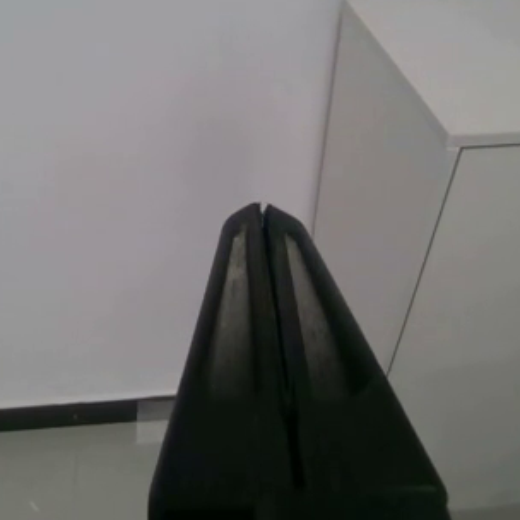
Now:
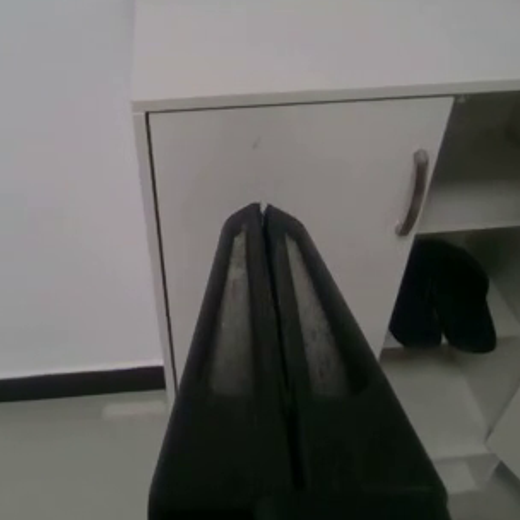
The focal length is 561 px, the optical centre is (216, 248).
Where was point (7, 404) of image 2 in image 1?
[116, 425]
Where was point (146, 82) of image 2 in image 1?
[456, 113]
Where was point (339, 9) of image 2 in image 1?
out of view
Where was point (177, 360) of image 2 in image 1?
hidden
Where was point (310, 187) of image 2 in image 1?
out of view
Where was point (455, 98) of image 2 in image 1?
out of view
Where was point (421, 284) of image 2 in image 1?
out of view
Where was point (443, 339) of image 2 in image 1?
out of view
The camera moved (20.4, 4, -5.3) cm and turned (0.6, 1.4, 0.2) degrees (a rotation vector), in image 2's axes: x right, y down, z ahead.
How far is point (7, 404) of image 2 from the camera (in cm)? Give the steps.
Same point in image 1: (116, 425)
Lens distortion: small
With the camera's turn undone = (116, 425) rotated by (-0.6, -1.4, -0.2) degrees = (102, 433)
Shift in x = 102 - 7 = 95 px
Pixels from centre = 102 - 216 = -114 px
Depth = (focal length * move right - pixels from centre * move ahead) / shift = (561 * 20.4 - (-114) * (-5.3)) / 95 = (11444.4 - 604.2) / 95 = 10840.2 / 95 = 114.1 cm
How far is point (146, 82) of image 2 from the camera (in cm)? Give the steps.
Same point in image 1: (456, 113)
Lens distortion: small
With the camera's turn undone = (456, 113) rotated by (-0.6, -1.4, -0.2) degrees = (439, 120)
Shift in x = 439 - 146 = 293 px
Pixels from centre = 439 - 216 = 223 px
Depth = (focal length * move right - pixels from centre * move ahead) / shift = (561 * 20.4 - 223 * (-5.3)) / 293 = (11444.4 - (-1181.9)) / 293 = 12626.3 / 293 = 43.1 cm
